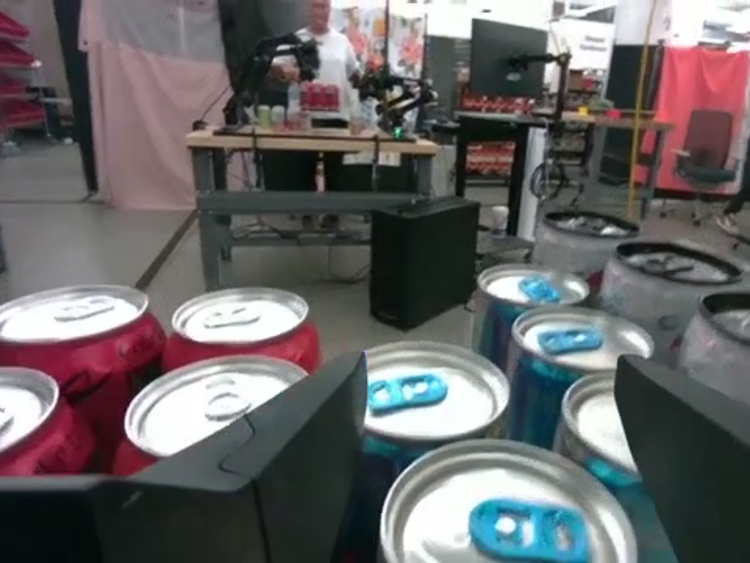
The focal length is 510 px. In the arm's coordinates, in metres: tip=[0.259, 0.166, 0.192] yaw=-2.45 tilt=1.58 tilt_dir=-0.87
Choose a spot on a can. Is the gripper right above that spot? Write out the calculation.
Can: pixel (16, 435)
Going straight down, the gripper lands at: (475, 481)
Error right in the picture: about -0.124 m
Error up in the picture: about 0.018 m
Picture right, in the arm's axes = (cos(yaw), sin(yaw)) = (cos(-2.45), sin(-2.45)) = (-0.770, -0.638)
Picture up, in the arm's axes = (-sin(yaw), cos(yaw)) = (0.638, -0.770)
Move = error right * picture right + error up * picture up = -0.124 * (-0.770, -0.638) + 0.018 * (0.638, -0.770) = (0.107, 0.065) m
Target = tip + move = (0.259, 0.166) + (0.107, 0.065) = (0.366, 0.231) m
Length of the move = sqrt(0.107^2 + 0.065^2) = 0.125 m
Lined up (within 0.02 m)? 0.125 >= 0.02, so no
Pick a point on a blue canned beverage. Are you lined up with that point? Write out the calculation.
Blue canned beverage: pixel (572, 338)
Going straight down, the gripper lands at: (475, 481)
Error right in the picture: about 0.040 m
Error up in the picture: about 0.078 m
Picture right, in the arm's axes = (cos(yaw), sin(yaw)) = (cos(-2.45), sin(-2.45)) = (-0.770, -0.638)
Picture up, in the arm's axes = (-sin(yaw), cos(yaw)) = (0.638, -0.770)
Move = error right * picture right + error up * picture up = 0.040 * (-0.770, -0.638) + 0.078 * (0.638, -0.770) = (0.019, -0.086) m
Target = tip + move = (0.259, 0.166) + (0.019, -0.086) = (0.278, 0.080) m
Length of the move = sqrt(0.019^2 + (-0.086)^2) = 0.088 m
Lined up (within 0.02 m)? 0.088 >= 0.02, so no
